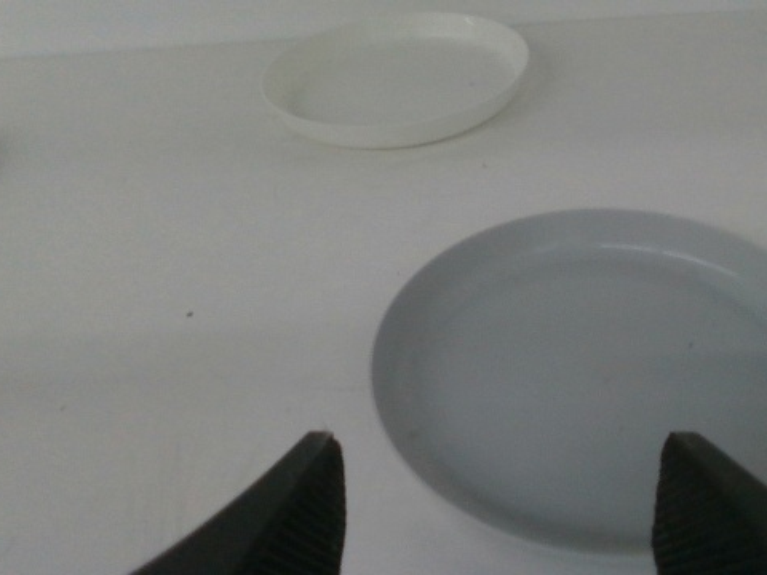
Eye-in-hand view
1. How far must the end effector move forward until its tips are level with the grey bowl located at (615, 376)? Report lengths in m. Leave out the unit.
0.160
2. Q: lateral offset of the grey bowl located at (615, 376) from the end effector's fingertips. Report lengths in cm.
5.5 right
